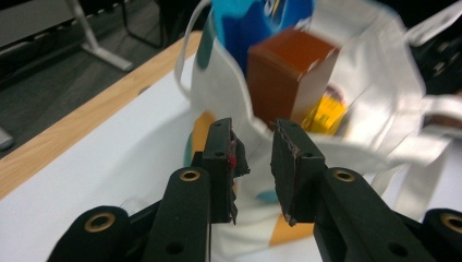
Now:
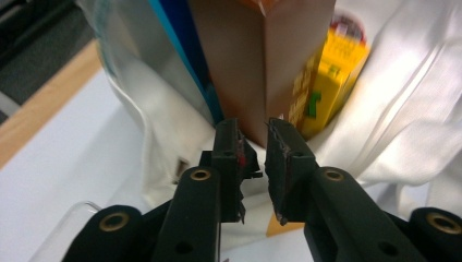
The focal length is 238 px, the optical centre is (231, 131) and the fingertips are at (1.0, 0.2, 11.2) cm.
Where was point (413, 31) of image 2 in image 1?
[376, 103]
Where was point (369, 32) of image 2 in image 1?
[345, 98]
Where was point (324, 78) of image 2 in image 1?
[317, 122]
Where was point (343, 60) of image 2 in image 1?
[330, 112]
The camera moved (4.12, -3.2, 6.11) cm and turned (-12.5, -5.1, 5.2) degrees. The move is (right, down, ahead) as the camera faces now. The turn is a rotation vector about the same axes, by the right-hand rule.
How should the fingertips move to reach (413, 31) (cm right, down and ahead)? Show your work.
Match in image 1: (376, 103)
Lens distortion: small
Corrected for the turn = (376, 103) rotated by (12.5, 5.1, -5.2) degrees = (411, 28)
Disparity in y = 28 - 31 = -3 px, too small to triangulate
Estimated depth ≈ 23.7 cm
Right of the camera ≈ 18.4 cm
Down from the camera ≈ -10.1 cm
Offset = (right, down, depth) - fingertips = (18.4, -10.1, 23.7) - (1.0, 0.2, 11.2) = (17.4, -10.3, 12.5) cm
Would the fingertips close on that exact spot? no
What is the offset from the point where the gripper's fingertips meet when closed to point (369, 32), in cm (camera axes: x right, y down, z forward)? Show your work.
Match in image 1: (345, 98)
Lens distortion: small
Corrected for the turn = (345, 98) rotated by (12.5, 5.1, -5.2) degrees = (374, 27)
Disparity in x = 374 - 369 = 5 px, too small to triangulate
Estimated depth ≈ 26.3 cm
Right of the camera ≈ 15.6 cm
Down from the camera ≈ -11.1 cm
Offset = (right, down, depth) - fingertips = (15.6, -11.1, 26.3) - (1.0, 0.2, 11.2) = (14.6, -11.3, 15.1) cm
Would the fingertips close on that exact spot? no
